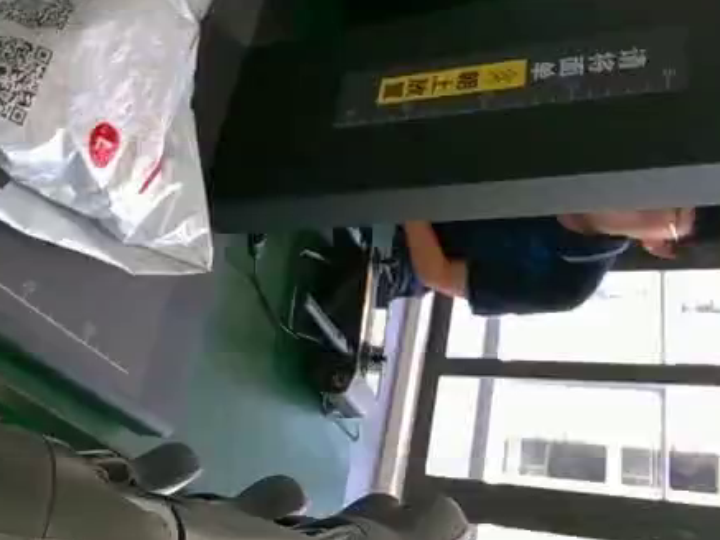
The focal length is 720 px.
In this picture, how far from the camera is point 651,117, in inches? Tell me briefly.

Around 14.5 inches.

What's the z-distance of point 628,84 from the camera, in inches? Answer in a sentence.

It's roughly 15.1 inches from the lens.

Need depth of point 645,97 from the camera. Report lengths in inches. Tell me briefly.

Estimated at 14.8 inches.

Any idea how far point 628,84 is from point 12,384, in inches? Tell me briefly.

Estimated: 13.7 inches.

